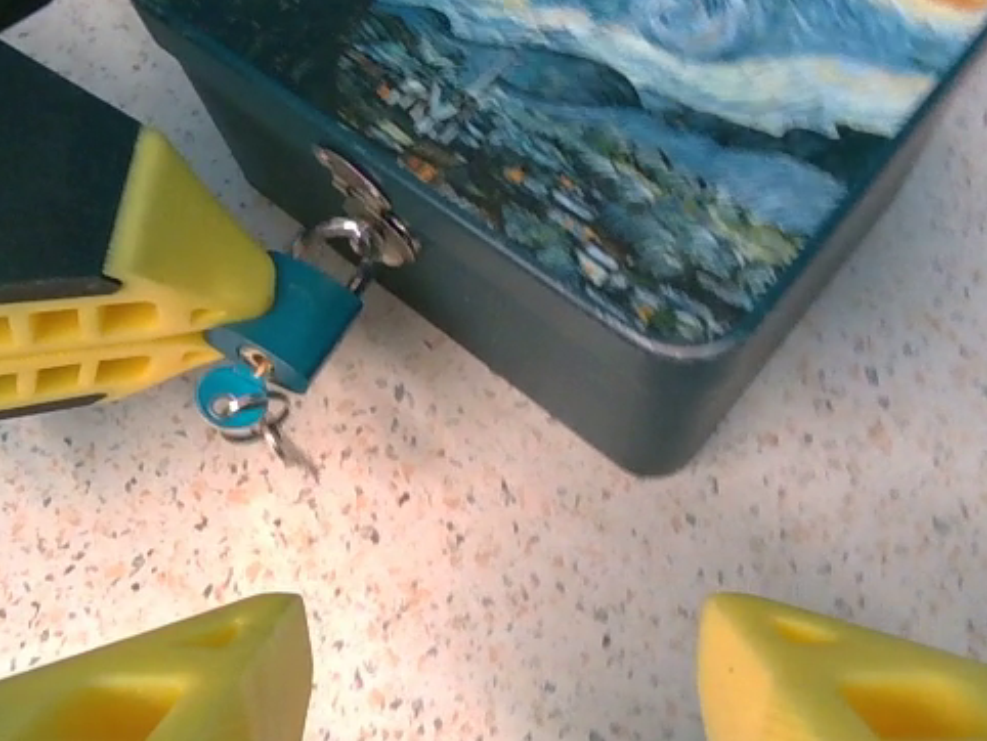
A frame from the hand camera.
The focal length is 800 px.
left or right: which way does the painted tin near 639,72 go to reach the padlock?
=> Left.
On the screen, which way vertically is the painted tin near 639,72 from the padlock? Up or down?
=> Up.
